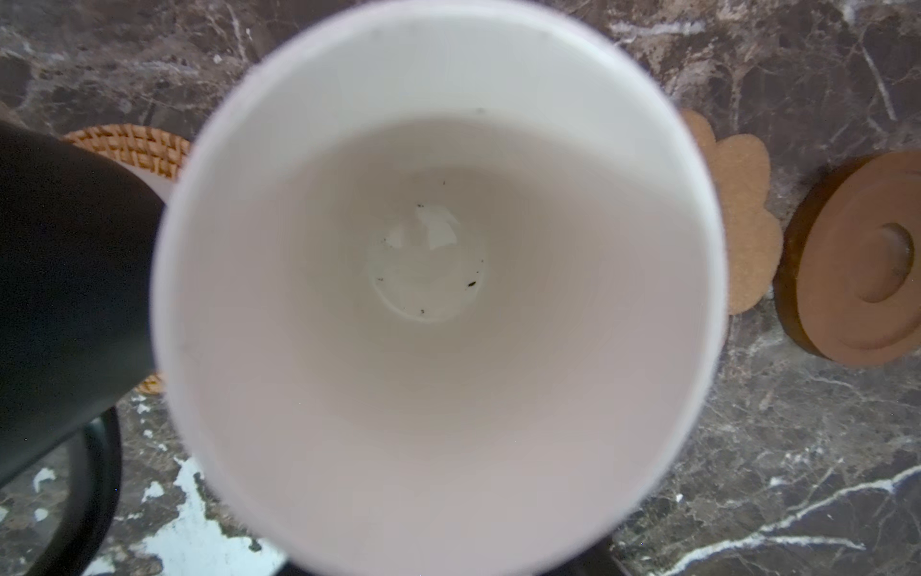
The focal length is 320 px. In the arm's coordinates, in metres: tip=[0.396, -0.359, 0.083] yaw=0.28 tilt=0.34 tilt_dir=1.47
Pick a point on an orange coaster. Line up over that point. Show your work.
Orange coaster: at (129, 145)
Where the gripper would land: (426, 371)
Gap right in the picture: about -0.120 m
Gap up in the picture: about 0.098 m
Picture right, in the arm's axes = (cos(yaw), sin(yaw)) = (cos(0.28), sin(0.28)) = (0.961, 0.276)
Picture up, in the arm's axes = (-sin(yaw), cos(yaw)) = (-0.276, 0.961)
Move = gap right * picture right + gap up * picture up = -0.120 * (0.961, 0.276) + 0.098 * (-0.276, 0.961) = (-0.142, 0.061) m
Goal = tip + move = (0.396, -0.359) + (-0.142, 0.061) = (0.254, -0.298) m
Distance to move = sqrt((-0.142)^2 + 0.061^2) = 0.155 m
Lined up before the move (within 0.02 m)? 0.155 >= 0.02, so no
